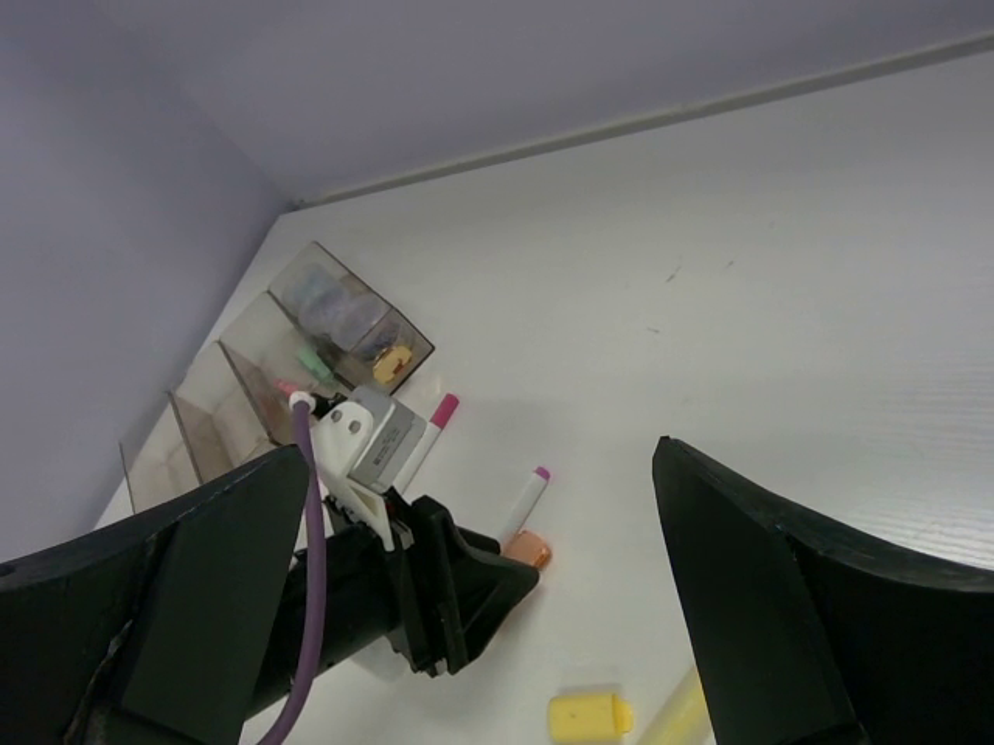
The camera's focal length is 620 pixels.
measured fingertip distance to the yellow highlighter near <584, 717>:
248mm
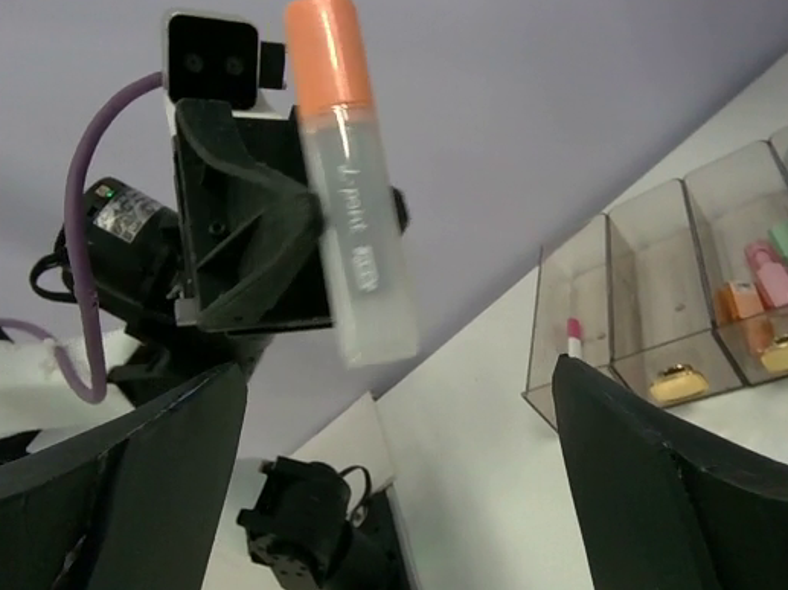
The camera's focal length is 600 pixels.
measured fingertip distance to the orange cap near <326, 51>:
94mm
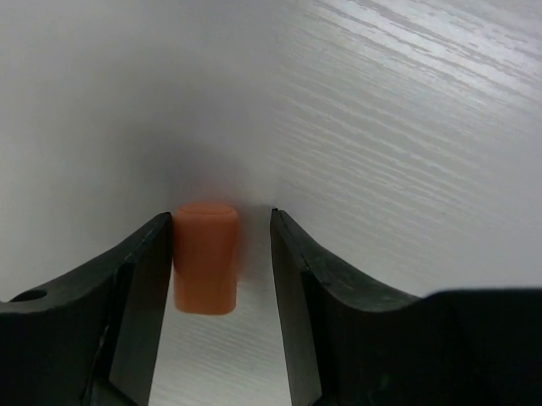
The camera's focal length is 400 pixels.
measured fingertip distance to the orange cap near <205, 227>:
15mm
